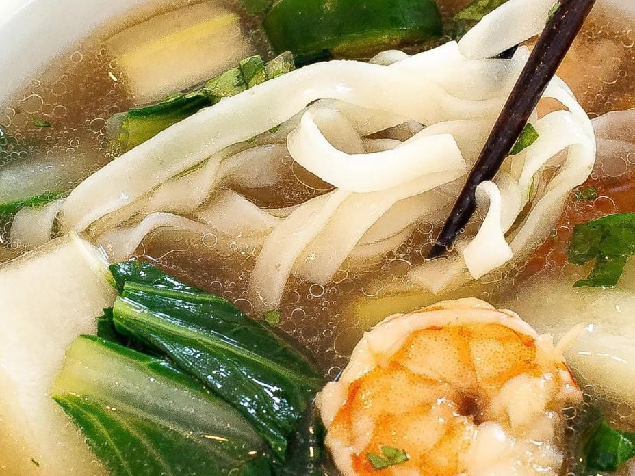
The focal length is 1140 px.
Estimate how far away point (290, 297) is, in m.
0.204
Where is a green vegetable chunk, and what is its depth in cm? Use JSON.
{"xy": [218, 349], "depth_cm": 19.0}
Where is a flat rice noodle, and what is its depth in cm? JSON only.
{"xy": [261, 120], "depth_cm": 20.1}
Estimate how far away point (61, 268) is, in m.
0.197
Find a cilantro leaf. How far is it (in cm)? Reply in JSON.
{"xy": [608, 447], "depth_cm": 18.1}
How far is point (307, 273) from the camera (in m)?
0.205
